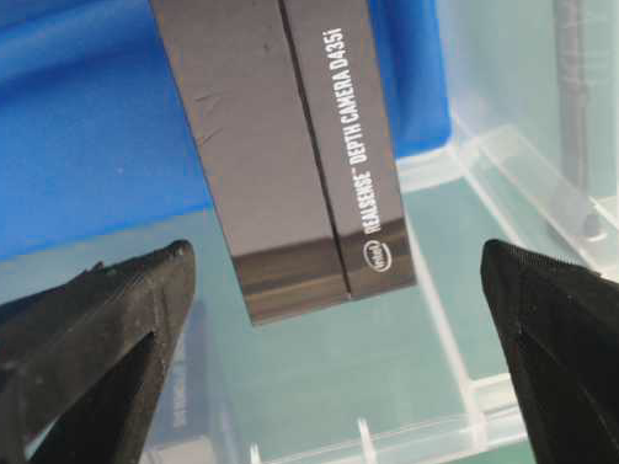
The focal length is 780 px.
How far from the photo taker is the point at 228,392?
0.238 m

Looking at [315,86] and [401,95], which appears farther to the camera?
[401,95]

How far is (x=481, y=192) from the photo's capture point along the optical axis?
30.0 centimetres

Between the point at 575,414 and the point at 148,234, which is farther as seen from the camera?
the point at 148,234

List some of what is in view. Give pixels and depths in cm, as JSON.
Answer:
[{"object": "box", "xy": [305, 149], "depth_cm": 21.5}]

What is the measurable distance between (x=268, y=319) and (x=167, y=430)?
0.143 feet

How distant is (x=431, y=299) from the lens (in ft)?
0.837

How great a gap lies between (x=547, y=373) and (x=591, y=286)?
20 millimetres

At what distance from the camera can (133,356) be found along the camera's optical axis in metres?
0.143

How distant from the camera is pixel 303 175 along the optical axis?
21.8 centimetres

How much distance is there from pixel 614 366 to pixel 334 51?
0.418 feet

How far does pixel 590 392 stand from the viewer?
10.7 centimetres

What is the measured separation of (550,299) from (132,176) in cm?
21.5

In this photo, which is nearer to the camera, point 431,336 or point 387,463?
point 387,463

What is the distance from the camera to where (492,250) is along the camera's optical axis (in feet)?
0.503

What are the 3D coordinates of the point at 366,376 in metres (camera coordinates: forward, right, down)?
(0.232, 0.017, 0.043)

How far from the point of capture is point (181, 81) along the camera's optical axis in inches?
7.97

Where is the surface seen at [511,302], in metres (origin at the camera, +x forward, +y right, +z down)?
(0.142, 0.037, 0.013)
